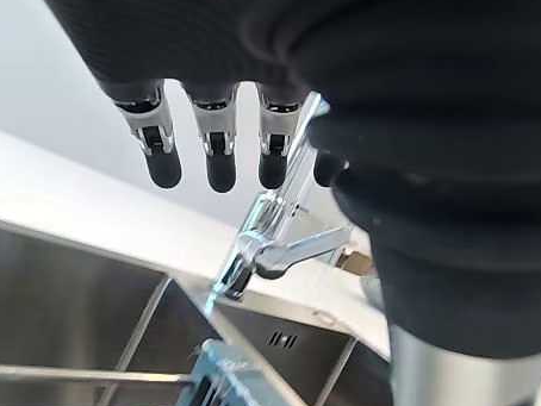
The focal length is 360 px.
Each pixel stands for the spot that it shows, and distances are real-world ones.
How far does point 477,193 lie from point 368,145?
0.02m

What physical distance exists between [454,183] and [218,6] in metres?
0.05

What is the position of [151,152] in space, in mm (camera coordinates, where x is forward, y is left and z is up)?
(171, 55, 24)

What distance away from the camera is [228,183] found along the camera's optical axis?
21.2cm

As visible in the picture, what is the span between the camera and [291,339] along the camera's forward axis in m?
0.54

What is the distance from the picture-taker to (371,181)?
0.07 meters

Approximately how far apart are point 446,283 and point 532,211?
0.02 meters

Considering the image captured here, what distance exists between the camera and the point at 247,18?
0.07m

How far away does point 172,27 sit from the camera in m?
0.07

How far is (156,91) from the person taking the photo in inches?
4.62

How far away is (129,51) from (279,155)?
0.13m

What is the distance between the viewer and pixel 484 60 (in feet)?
0.15

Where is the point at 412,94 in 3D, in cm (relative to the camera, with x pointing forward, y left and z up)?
(5.3, -2.1, 1.6)

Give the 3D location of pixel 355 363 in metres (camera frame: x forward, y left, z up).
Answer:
(0.607, -0.146, -0.271)

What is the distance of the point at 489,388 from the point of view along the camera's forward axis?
6.6 centimetres

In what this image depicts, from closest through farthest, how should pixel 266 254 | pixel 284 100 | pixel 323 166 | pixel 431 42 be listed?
pixel 431 42
pixel 284 100
pixel 323 166
pixel 266 254

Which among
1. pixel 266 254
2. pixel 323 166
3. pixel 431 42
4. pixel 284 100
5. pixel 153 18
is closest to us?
pixel 431 42

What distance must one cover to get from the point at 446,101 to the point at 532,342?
45 mm

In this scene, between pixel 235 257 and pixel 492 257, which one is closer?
pixel 492 257

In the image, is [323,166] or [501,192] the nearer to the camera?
[501,192]

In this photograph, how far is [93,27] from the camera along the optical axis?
0.07 meters

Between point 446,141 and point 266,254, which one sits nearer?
point 446,141
